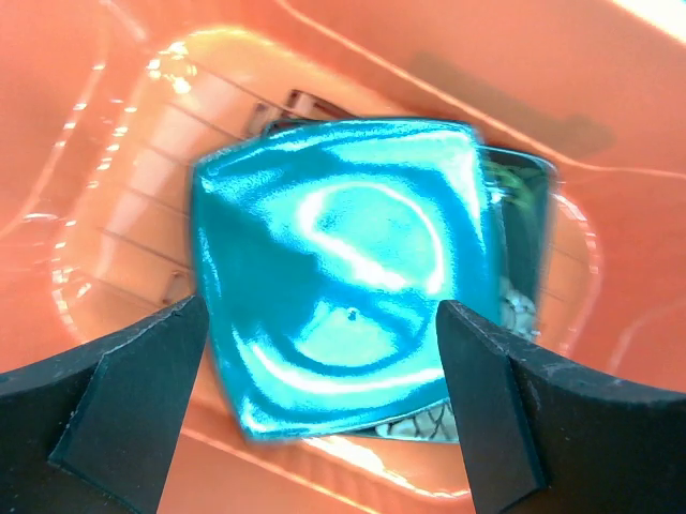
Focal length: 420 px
Query: the dark teal plate near <343, 267> further from lens than the black floral plate near <527, 230>
Reply YES or NO.
Result: NO
Query: From the viewpoint of this shot, is the point at <43, 263> under 60 centimetres away? Reply YES or NO.
Result: YES
Query: If I'm looking through this camera, how far away is the point at <297, 473>? In cm, please. Roughly is fine. Say it as you would aloud.
Result: Twenty-five centimetres
Query: Does the point at <317, 350> lie beyond 10 centimetres of the camera? Reply YES or NO.
Result: YES
Query: please estimate depth for the point at <505, 402>
In cm, please. Roughly is fine. Say it as you would aloud.
Result: Nine centimetres
Query: Tell me the distance from the viewpoint to the point at <652, 122>. In cm, please. Roughly is fine. Say it as you would aloud.
Result: Twenty centimetres
Query: Is the point at <460, 486> less than 19 centimetres away from where the picture was taken? Reply YES or NO.
Result: NO
